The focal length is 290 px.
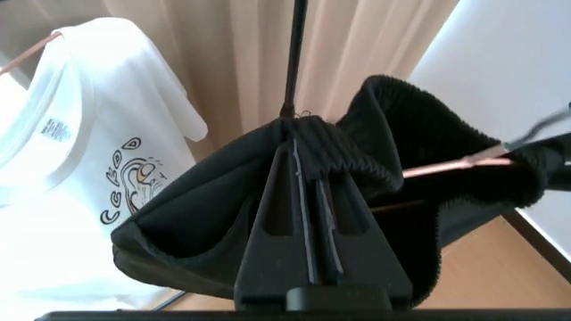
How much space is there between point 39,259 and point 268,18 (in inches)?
25.68

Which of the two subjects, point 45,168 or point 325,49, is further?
point 325,49

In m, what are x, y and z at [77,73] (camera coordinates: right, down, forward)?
(-0.261, -0.112, 0.366)

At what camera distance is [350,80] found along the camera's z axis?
3.412 feet

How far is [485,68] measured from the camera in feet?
4.301

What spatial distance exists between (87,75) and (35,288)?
0.980ft

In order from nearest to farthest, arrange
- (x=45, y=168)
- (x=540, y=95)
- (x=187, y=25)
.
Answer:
1. (x=45, y=168)
2. (x=187, y=25)
3. (x=540, y=95)

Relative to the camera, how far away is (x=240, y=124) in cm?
102.9

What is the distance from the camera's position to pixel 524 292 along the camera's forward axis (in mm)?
1293

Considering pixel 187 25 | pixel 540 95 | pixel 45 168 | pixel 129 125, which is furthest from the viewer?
pixel 540 95

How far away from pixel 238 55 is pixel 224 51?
0.044 m

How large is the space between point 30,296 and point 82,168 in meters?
0.181

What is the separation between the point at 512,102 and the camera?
1.268 metres

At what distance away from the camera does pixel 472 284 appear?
1314 millimetres

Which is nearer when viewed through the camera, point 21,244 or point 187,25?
point 21,244

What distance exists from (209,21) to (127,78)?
0.286 metres

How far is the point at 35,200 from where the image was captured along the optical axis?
347 millimetres

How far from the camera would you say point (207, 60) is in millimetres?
757

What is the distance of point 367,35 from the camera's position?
88.1 cm

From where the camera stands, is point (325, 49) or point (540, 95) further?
point (540, 95)

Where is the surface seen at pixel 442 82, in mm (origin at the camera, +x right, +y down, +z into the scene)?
(880, -424, 1546)

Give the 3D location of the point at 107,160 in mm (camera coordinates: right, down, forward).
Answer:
(-288, 1, 474)

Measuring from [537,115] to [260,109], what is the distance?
3.862 feet
